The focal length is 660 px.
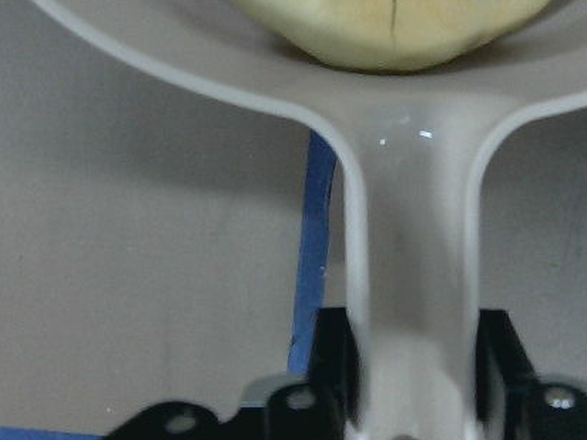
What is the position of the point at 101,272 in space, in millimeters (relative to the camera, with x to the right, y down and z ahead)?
(-66, 18, 237)

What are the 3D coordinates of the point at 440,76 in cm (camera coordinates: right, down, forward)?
(3.7, -3.7, 16.4)

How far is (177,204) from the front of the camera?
0.231 metres

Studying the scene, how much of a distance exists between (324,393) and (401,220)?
0.184ft

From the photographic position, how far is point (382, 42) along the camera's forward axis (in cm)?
16.3

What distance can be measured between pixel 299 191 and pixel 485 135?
9.4cm

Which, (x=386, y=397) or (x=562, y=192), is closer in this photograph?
(x=386, y=397)

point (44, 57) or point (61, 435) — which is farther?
point (61, 435)

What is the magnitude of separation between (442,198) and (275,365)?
0.114 m

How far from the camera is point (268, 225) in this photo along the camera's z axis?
0.230 m

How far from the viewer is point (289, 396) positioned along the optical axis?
109mm

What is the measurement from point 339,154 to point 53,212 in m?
0.127

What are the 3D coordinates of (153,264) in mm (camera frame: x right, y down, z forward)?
(-48, 15, 236)

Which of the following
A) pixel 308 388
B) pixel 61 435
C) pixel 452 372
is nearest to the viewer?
pixel 308 388

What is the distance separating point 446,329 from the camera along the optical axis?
0.497 feet

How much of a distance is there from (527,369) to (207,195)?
13.5 cm

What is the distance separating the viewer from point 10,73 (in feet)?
0.741

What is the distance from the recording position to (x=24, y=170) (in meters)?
0.232

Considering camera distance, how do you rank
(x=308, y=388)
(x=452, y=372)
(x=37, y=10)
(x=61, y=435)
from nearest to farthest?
(x=308, y=388) → (x=452, y=372) → (x=37, y=10) → (x=61, y=435)

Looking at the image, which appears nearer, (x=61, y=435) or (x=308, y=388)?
(x=308, y=388)

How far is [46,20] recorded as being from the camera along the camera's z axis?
0.222 meters

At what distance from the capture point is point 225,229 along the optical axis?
9.12 inches

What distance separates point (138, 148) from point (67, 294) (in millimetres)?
58
